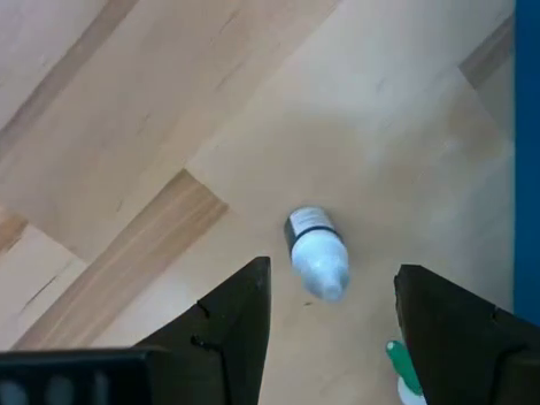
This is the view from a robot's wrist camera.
**Determine the axial distance between the fingertips and the small white bottle located at (316,250).
[A] 1.6 cm
[B] 3.2 cm**
[A]

**In the wrist camera image, what side-to-side and up-down translation aligns the tool tip with the small white bottle located at (316,250)?**
Left 0.6 cm, then up 0.0 cm.

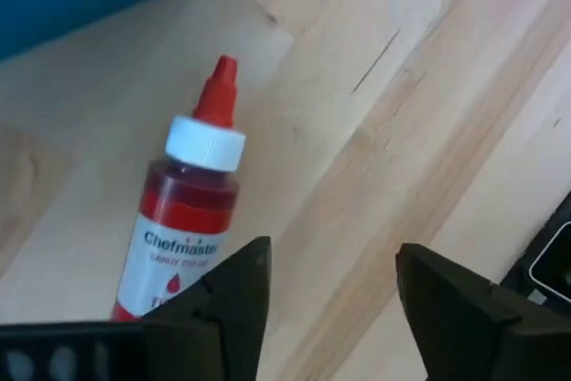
**Determine the axial distance between the fingertips and the red food coloring bottle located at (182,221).**
1.4 cm.

**In the wrist camera image, what side-to-side and up-down translation aligns the tool tip with the red food coloring bottle?
[A] right 5.4 cm, then up 0.4 cm
[B] left 5.4 cm, then up 0.4 cm**
[B]

